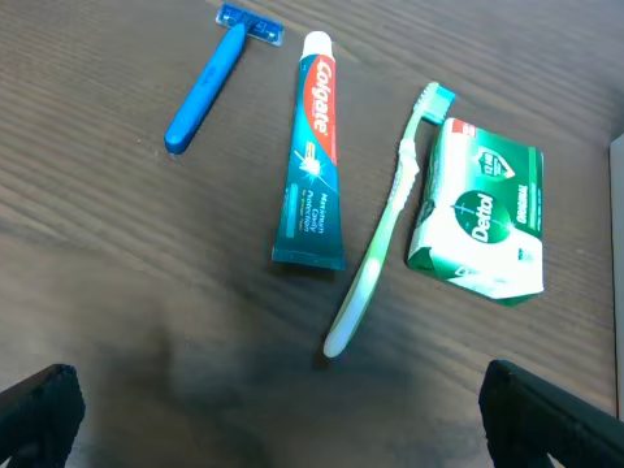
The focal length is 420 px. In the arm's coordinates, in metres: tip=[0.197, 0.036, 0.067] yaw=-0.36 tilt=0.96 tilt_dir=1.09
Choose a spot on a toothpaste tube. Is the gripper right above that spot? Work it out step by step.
Toothpaste tube: pixel (310, 239)
Spot straight below the gripper: (232, 416)
Offset right in the image ≈ 0.030 m
Offset up in the image ≈ 0.076 m
Image right, in the arm's axes = (cos(yaw), sin(yaw)) = (cos(-0.36), sin(-0.36)) = (0.936, -0.352)
Image up, in the arm's axes = (-sin(yaw), cos(yaw)) = (0.352, 0.936)
Move = offset right · image right + offset up · image up = 0.030 · (0.936, -0.352) + 0.076 · (0.352, 0.936) = (0.055, 0.061) m
Target = tip + move = (0.197, 0.036) + (0.055, 0.061) = (0.252, 0.097) m
Length of the move = √(0.055² + 0.061²) = 0.082 m
Lined up (within 0.02 m)? 0.082 ≥ 0.02, so no
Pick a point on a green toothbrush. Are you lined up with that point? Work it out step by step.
Green toothbrush: pixel (437, 98)
Spot straight below the gripper: (232, 416)
Offset right in the image ≈ 0.113 m
Offset up in the image ≈ 0.179 m
Image right, in the arm's axes = (cos(yaw), sin(yaw)) = (cos(-0.36), sin(-0.36)) = (0.936, -0.352)
Image up, in the arm's axes = (-sin(yaw), cos(yaw)) = (0.352, 0.936)
Move = offset right · image right + offset up · image up = 0.113 · (0.936, -0.352) + 0.179 · (0.352, 0.936) = (0.169, 0.128) m
Target = tip + move = (0.197, 0.036) + (0.169, 0.128) = (0.366, 0.164) m
Length of the move = √(0.169² + 0.128²) = 0.212 m
Lined up (within 0.02 m)? 0.212 ≥ 0.02, so no
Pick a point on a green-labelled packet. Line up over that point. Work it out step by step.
Green-labelled packet: pixel (477, 238)
Spot straight below the gripper: (232, 416)
Offset right in the image ≈ 0.103 m
Offset up in the image ≈ 0.073 m
Image right, in the arm's axes = (cos(yaw), sin(yaw)) = (cos(-0.36), sin(-0.36)) = (0.936, -0.352)
Image up, in the arm's axes = (-sin(yaw), cos(yaw)) = (0.352, 0.936)
Move = offset right · image right + offset up · image up = 0.103 · (0.936, -0.352) + 0.073 · (0.352, 0.936) = (0.122, 0.032) m
Target = tip + move = (0.197, 0.036) + (0.122, 0.032) = (0.319, 0.068) m
Length of the move = √(0.122² + 0.032²) = 0.126 m
Lined up to begin with (within 0.02 m)? 0.126 ≥ 0.02, so no
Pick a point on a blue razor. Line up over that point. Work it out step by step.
Blue razor: pixel (246, 24)
Spot straight below the gripper: (232, 416)
Offset right in the image ≈ -0.005 m (measured in the arm's xy plane; from this camera angle, the point appears right of the landing spot)
Offset up in the image ≈ 0.219 m
Image right, in the arm's axes = (cos(yaw), sin(yaw)) = (cos(-0.36), sin(-0.36)) = (0.936, -0.352)
Image up, in the arm's axes = (-sin(yaw), cos(yaw)) = (0.352, 0.936)
Move = offset right · image right + offset up · image up = -0.005 · (0.936, -0.352) + 0.219 · (0.352, 0.936) = (0.072, 0.207) m
Target = tip + move = (0.197, 0.036) + (0.072, 0.207) = (0.269, 0.243) m
Length of the move = √(0.072² + 0.207²) = 0.219 m
Lined up to begin with (within 0.02 m)? 0.219 ≥ 0.02, so no
